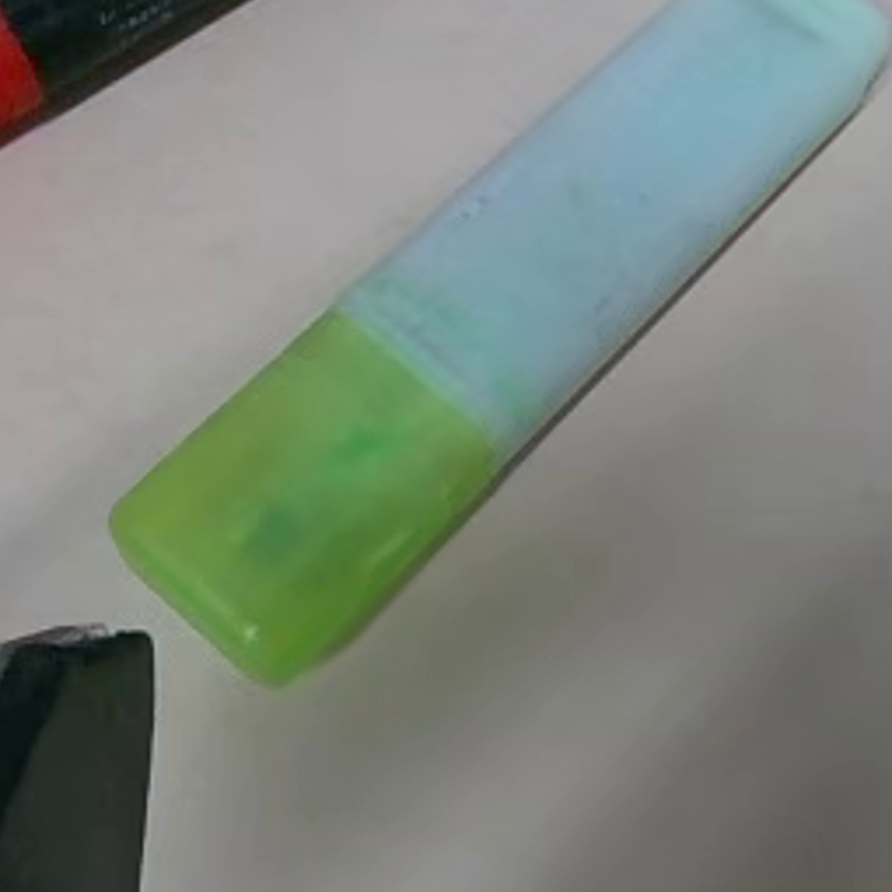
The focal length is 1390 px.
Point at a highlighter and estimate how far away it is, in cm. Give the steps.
Position in the image: (299, 508)
Endpoints: (434, 217), (592, 376)
Size in the image = sqrt((592 - 434)^2 + (376 - 217)^2) = 224 px
Actual size ≈ 2.3 cm
Distance = focal length * actual size / size in the image = 1390 * 2.3 / 224 = 14.3 cm
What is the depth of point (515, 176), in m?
0.146
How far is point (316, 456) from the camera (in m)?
0.132
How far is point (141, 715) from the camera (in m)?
0.095
